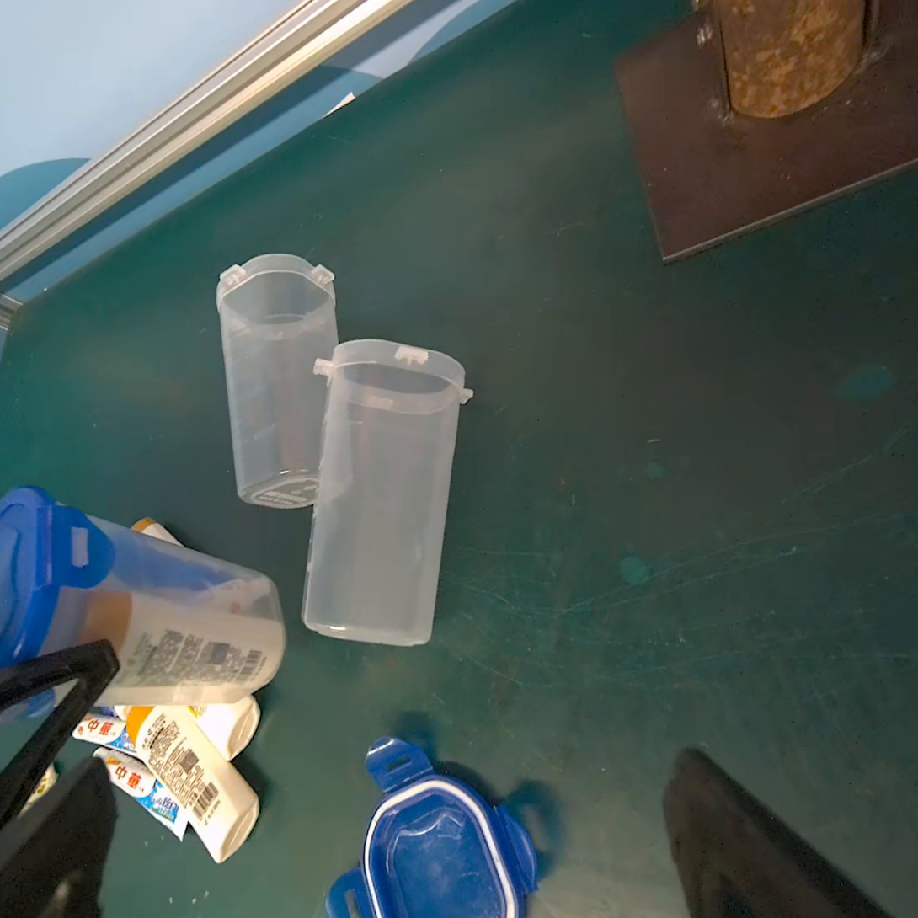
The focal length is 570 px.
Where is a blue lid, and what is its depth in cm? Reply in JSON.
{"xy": [429, 902], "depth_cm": 27.8}
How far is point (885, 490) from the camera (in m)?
0.225
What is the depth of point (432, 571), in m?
0.291
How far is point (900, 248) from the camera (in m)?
0.243
